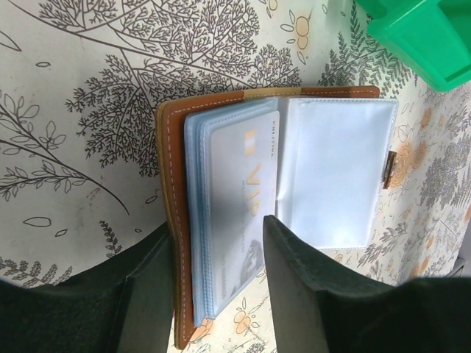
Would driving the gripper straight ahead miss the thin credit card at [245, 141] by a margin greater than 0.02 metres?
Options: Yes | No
Yes
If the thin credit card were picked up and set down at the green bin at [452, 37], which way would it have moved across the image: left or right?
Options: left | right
right
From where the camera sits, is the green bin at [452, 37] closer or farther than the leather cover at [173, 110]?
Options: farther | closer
farther
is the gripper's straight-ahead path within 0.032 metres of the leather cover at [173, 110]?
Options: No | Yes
No
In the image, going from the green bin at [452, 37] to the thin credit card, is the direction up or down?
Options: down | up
down
